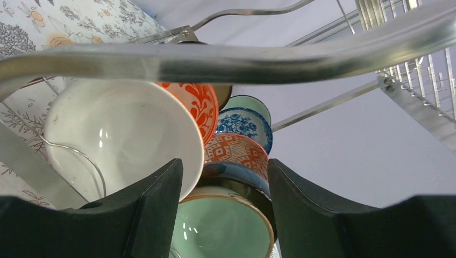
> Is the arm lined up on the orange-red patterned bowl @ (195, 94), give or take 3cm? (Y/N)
N
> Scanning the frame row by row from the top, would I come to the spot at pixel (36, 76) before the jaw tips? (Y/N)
Y
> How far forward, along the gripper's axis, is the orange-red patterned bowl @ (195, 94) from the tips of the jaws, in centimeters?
about 12.5cm
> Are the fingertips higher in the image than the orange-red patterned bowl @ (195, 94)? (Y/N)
N
